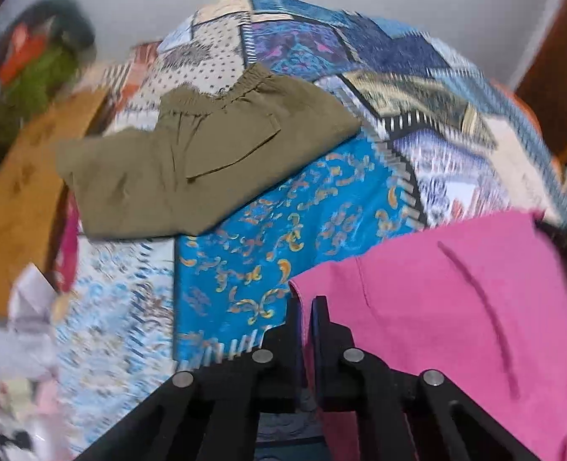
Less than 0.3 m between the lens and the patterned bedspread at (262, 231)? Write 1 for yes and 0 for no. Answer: 1
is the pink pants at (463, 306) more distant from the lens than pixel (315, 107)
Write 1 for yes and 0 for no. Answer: 0
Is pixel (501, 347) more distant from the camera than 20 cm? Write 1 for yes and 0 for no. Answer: 0
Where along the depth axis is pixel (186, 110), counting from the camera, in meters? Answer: Approx. 0.303 m.
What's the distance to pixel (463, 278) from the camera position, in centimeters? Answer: Approx. 11.1 cm.
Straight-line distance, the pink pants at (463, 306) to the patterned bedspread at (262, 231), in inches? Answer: Approx. 5.9 in.
